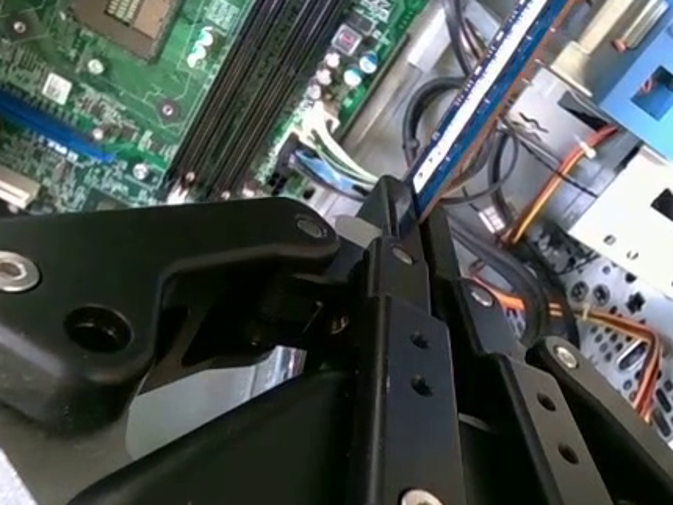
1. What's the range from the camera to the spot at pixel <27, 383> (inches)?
2.6 in.
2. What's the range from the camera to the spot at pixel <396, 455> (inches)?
2.7 in.
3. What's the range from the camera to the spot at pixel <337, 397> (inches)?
3.3 in.
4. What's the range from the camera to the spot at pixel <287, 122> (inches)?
12.3 in.
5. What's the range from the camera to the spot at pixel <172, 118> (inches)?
12.6 in.
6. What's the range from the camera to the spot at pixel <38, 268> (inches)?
2.9 in.
